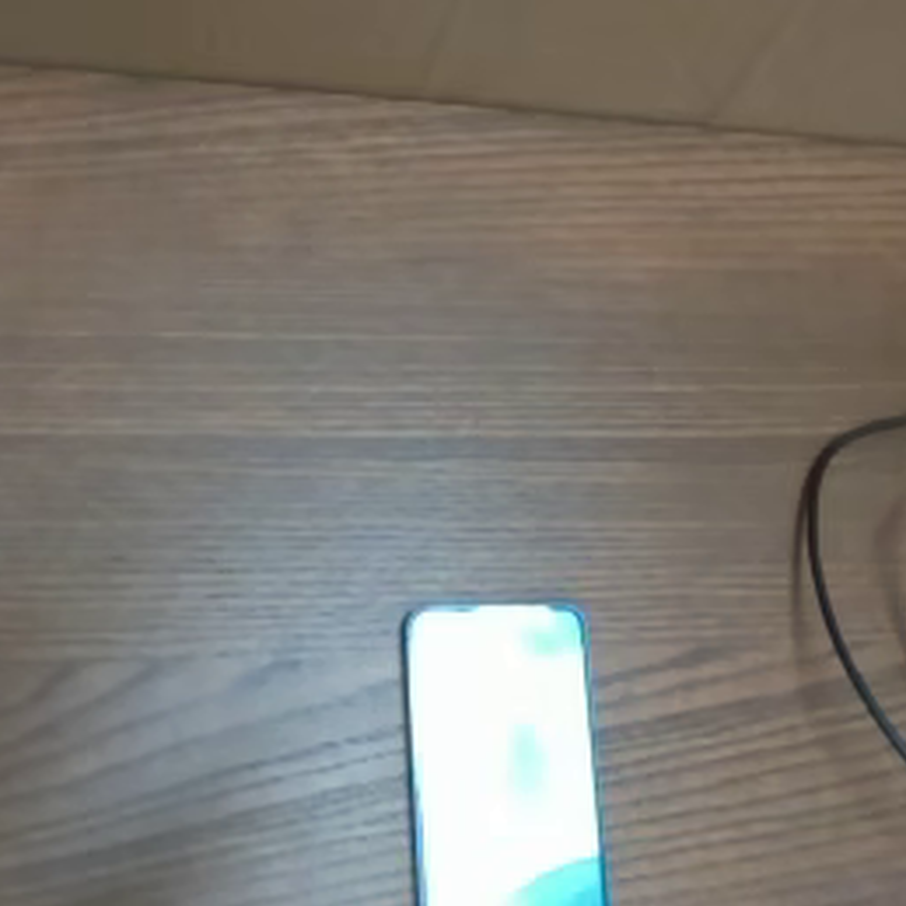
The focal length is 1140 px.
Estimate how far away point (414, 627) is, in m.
0.456
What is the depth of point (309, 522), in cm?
46.4
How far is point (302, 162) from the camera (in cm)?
50.2
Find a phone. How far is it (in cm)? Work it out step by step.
Position in the image: (512, 876)
Edges: (419, 818), (597, 806)
Size in pixels = sqrt((597 - 419)^2 + (818 - 806)^2) = 178 px
Physical size: about 7.2 cm
Depth = focal length * physical size / size in pixels = 1140 * 7.2 / 178 = 46.1 cm
